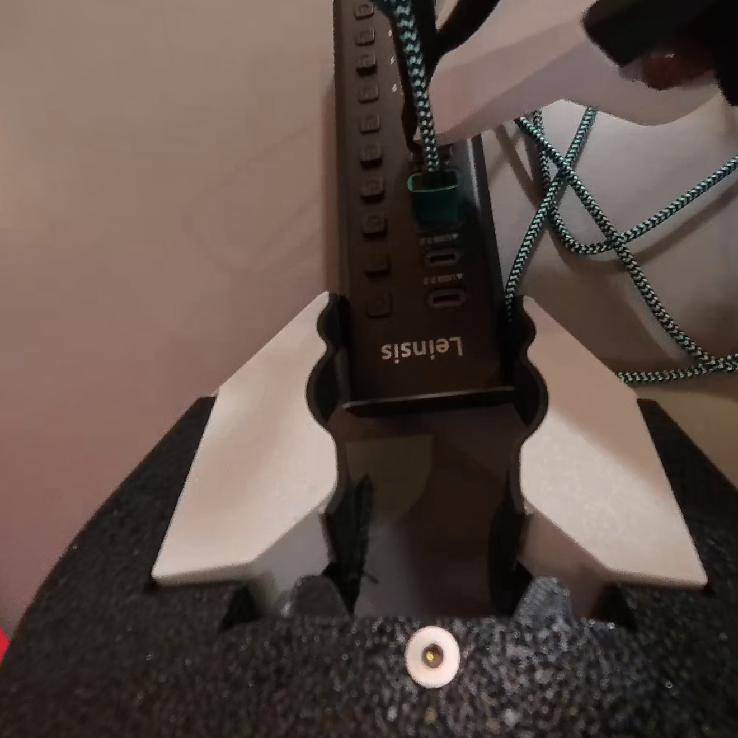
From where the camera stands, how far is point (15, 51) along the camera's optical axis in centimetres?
24.2

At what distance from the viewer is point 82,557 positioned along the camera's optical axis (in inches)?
2.77

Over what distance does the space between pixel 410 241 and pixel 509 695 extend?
116 millimetres

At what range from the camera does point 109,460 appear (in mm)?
170

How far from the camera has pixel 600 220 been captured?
14.4 cm

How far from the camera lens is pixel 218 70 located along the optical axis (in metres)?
0.208

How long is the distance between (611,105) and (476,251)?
5.0 cm

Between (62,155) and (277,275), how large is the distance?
4.91 inches

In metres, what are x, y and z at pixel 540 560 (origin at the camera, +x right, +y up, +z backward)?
(0.028, -0.030, -0.071)

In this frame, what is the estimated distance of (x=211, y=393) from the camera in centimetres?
16.8

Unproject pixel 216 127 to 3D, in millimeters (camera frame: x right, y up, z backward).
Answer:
(-64, 106, -199)

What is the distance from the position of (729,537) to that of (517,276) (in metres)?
0.104

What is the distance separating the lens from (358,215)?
14.4 cm

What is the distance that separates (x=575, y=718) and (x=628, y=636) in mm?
11

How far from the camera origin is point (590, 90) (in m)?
0.093

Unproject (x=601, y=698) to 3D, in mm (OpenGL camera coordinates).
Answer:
(24, -34, -46)

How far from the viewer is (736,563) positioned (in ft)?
0.191

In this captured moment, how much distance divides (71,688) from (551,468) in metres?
0.069
